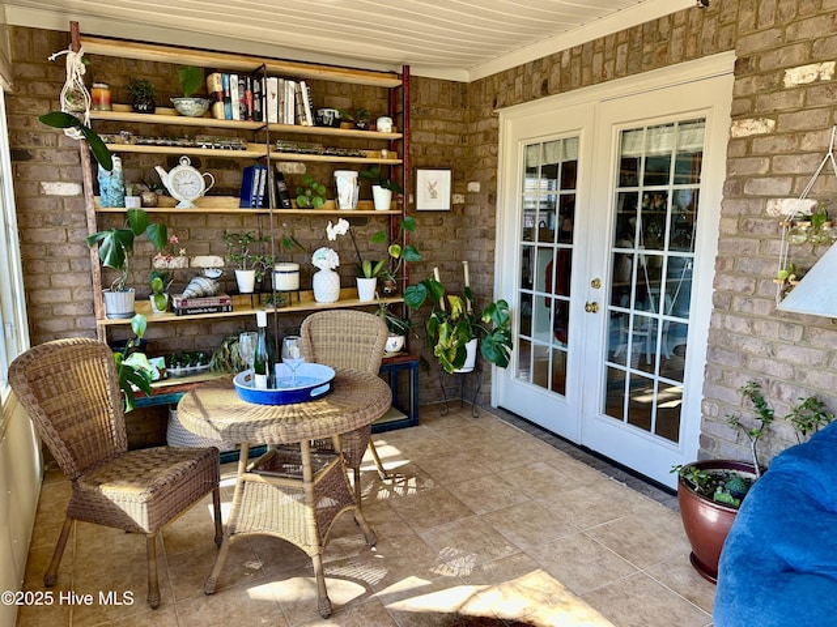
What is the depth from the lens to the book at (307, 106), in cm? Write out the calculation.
Edge pixels: (303, 80), (311, 126)
Real size across the line of sight ~ 29.8 cm
Apparent size = sqrt((311 - 303)**2 + (126 - 80)**2) = 47 px
Focal length ~ 580 px
Distance from the camera = focal length * real size / apparent size = 580 * 29.8 / 47 = 367.7 cm
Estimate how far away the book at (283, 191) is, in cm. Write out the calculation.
Edge pixels: (279, 171), (283, 209)
Real size across the line of sight ~ 24.8 cm
Apparent size = sqrt((283 - 279)**2 + (209 - 171)**2) = 38 px
Distance from the camera = focal length * real size / apparent size = 580 * 24.8 / 38 = 378.5 cm
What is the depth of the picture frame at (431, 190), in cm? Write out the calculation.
Edge pixels: (433, 168), (433, 211)
Real size across the line of sight ~ 32.8 cm
Apparent size = 211 - 168 = 43 px
Distance from the camera = focal length * real size / apparent size = 580 * 32.8 / 43 = 442.4 cm
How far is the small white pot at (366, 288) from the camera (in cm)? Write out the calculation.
Edge pixels: (366, 277), (366, 302)
Real size across the line of sight ~ 17.1 cm
Apparent size = 302 - 277 = 25 px
Distance from the camera = focal length * real size / apparent size = 580 * 17.1 / 25 = 396.7 cm
